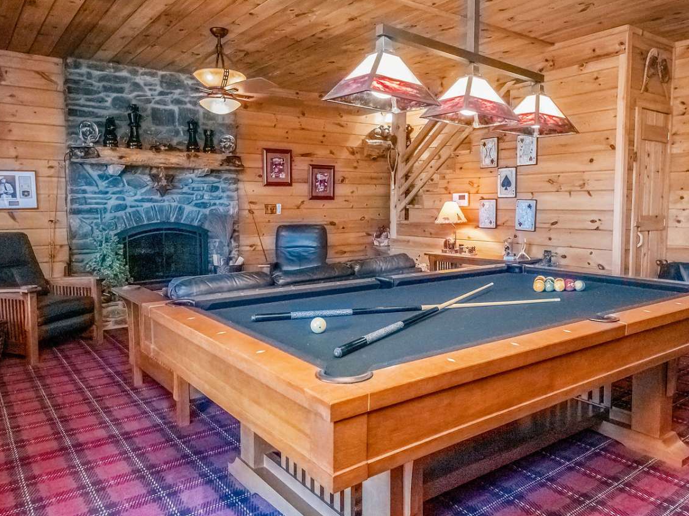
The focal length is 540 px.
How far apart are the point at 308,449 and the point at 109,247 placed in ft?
15.6

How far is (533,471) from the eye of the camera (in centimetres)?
248

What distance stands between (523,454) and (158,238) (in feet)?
15.1

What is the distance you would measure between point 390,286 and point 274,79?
13.2ft

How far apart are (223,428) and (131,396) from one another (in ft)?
2.71

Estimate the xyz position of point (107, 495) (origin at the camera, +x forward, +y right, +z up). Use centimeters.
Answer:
(231, -100, -101)

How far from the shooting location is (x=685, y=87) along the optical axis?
4.64 metres

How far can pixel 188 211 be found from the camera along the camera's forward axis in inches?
234

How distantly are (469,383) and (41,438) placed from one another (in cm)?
246

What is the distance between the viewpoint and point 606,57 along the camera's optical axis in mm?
4406

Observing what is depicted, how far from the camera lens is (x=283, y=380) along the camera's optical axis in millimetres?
1308

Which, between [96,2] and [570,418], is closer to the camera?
[570,418]

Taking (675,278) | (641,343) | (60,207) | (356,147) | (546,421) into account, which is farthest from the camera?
(356,147)

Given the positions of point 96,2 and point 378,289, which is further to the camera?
point 96,2

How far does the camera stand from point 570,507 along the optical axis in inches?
86.2

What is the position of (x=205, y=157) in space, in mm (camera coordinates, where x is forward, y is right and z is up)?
(5820, -1522, 1106)

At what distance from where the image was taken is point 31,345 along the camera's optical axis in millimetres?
4028

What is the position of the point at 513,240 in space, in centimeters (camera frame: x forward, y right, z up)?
(532, 168, 18)

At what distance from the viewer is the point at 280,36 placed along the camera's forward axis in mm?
4446

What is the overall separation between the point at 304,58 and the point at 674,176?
359 centimetres

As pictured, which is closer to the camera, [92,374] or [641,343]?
[641,343]

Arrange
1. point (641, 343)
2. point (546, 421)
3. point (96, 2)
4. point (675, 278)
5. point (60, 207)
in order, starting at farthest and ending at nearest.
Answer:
1. point (60, 207)
2. point (675, 278)
3. point (96, 2)
4. point (546, 421)
5. point (641, 343)

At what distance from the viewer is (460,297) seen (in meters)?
2.53
